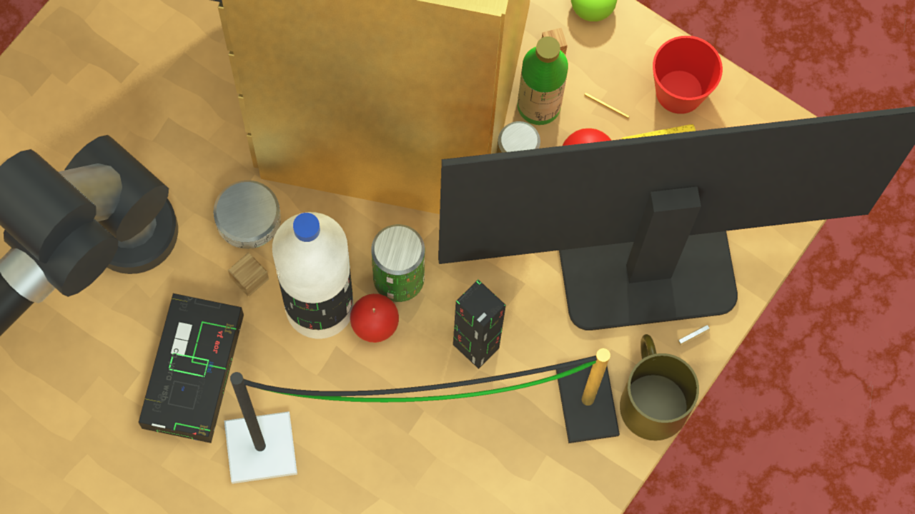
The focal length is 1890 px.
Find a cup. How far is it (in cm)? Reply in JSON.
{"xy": [685, 73], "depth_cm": 254.0}
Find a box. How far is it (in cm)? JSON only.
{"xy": [191, 368], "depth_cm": 236.3}
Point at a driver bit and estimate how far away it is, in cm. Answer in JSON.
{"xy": [693, 335], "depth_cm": 241.9}
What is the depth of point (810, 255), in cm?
344.1
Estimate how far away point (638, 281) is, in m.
2.436
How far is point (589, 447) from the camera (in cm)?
237.8
